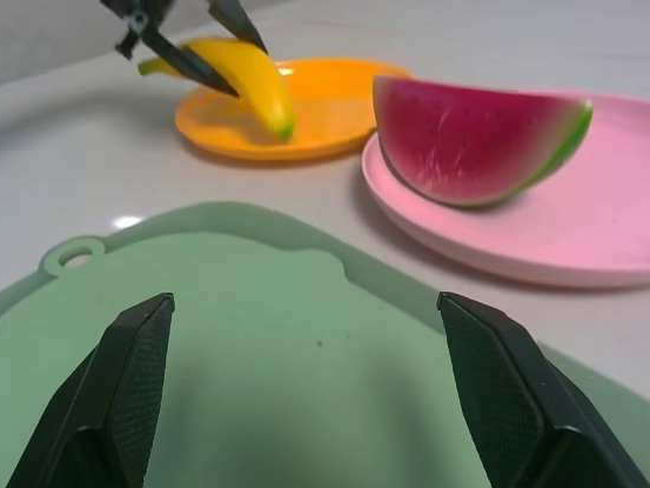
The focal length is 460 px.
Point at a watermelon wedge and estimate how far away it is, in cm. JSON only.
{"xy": [468, 147], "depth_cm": 23.1}
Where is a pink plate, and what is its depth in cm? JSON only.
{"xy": [575, 229], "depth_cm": 22.9}
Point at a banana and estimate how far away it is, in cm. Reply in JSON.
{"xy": [243, 65], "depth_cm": 33.4}
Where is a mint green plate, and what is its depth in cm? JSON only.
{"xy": [312, 393], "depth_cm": 16.8}
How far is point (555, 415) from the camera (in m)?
0.078
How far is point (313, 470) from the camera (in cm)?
14.5
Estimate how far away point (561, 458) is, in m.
0.078
